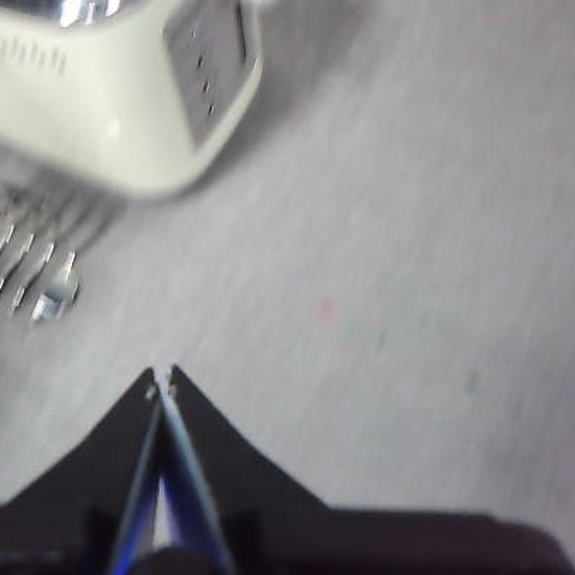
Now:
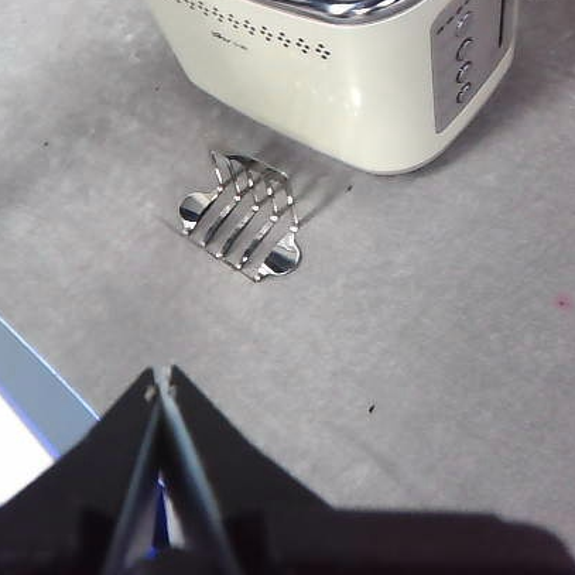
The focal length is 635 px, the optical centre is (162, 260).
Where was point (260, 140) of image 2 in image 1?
[31, 168]
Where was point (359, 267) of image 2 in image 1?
[137, 294]
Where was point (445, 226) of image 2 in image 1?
[216, 244]
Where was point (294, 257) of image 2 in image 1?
[72, 290]
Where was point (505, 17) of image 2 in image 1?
[245, 31]
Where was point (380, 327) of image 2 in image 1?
[161, 355]
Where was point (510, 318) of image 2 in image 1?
[282, 330]
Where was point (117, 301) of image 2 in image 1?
out of view
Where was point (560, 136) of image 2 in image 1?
[312, 149]
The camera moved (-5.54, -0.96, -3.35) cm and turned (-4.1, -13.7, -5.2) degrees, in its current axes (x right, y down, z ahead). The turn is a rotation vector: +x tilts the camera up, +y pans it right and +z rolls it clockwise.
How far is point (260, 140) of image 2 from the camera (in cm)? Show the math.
Match in image 1: (31, 168)
Lens distortion: small
Corrected for the turn = (31, 168) rotated by (4.1, 13.7, 5.2) degrees = (195, 118)
Disparity in x = 195 − 260 = -65 px
Pixels from centre = 195 − 162 = 33 px
Depth = (focal length × move right − pixels from centre × move ahead) ÷ disparity = (635 × (-5.54) − 33 × (-3.35)) ÷ (-65) = (-3517.9 − (-110.55)) ÷ (-65) = -3407.35 ÷ (-65) = 52.4 cm
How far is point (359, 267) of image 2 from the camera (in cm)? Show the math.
Match in image 1: (137, 294)
Lens distortion: small
Corrected for the turn = (137, 294) rotated by (4.1, 13.7, 5.2) degrees = (289, 253)
Disparity in x = 289 − 359 = -70 px
Pixels from centre = 289 − 162 = 127 px
Depth = (focal length × move right − pixels from centre × move ahead) ÷ disparity = (635 × (-5.54) − 127 × (-3.35)) ÷ (-70) = (-3517.9 − (-425.45)) ÷ (-70) = -3092.45 ÷ (-70) = 44.2 cm
